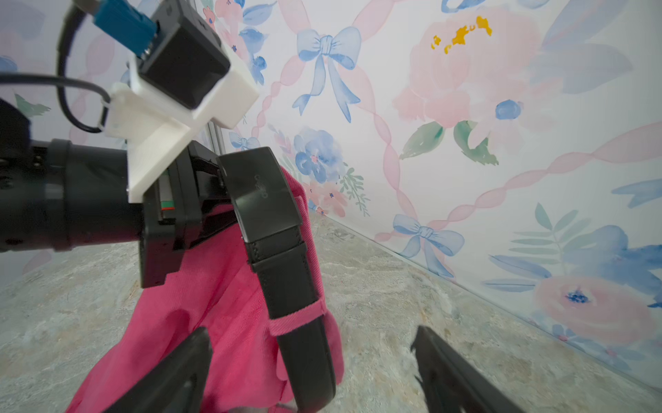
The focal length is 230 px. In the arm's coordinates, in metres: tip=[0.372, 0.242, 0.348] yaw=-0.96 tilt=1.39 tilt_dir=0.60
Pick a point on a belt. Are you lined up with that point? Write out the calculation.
Belt: at (286, 271)
Going straight down, the gripper lands: below the image
Gap right in the image ~ -0.021 m
Gap up in the image ~ 0.052 m
Image right, in the arm's axes = (cos(yaw), sin(yaw)) = (cos(-0.96), sin(-0.96)) = (0.574, -0.819)
Image up, in the arm's axes = (-sin(yaw), cos(yaw)) = (0.819, 0.574)
Move = gap right * image right + gap up * image up = -0.021 * (0.574, -0.819) + 0.052 * (0.819, 0.574) = (0.031, 0.047) m
Goal = tip + move = (0.372, 0.242) + (0.031, 0.047) = (0.403, 0.289) m
Length of the move = sqrt(0.031**2 + 0.047**2) = 0.056 m
Lined up (within 0.02 m)? 0.056 >= 0.02, so no
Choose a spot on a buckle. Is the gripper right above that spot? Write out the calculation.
Buckle: at (260, 189)
Going straight down, the gripper lands: below the image
Gap right in the image ~ -0.041 m
Gap up in the image ~ 0.086 m
Image right, in the arm's axes = (cos(yaw), sin(yaw)) = (cos(-0.96), sin(-0.96)) = (0.574, -0.819)
Image up, in the arm's axes = (-sin(yaw), cos(yaw)) = (0.819, 0.574)
Move = gap right * image right + gap up * image up = -0.041 * (0.574, -0.819) + 0.086 * (0.819, 0.574) = (0.047, 0.083) m
Goal = tip + move = (0.372, 0.242) + (0.047, 0.083) = (0.419, 0.325) m
Length of the move = sqrt(0.047**2 + 0.083**2) = 0.095 m
Lined up (within 0.02 m)? 0.095 >= 0.02, so no
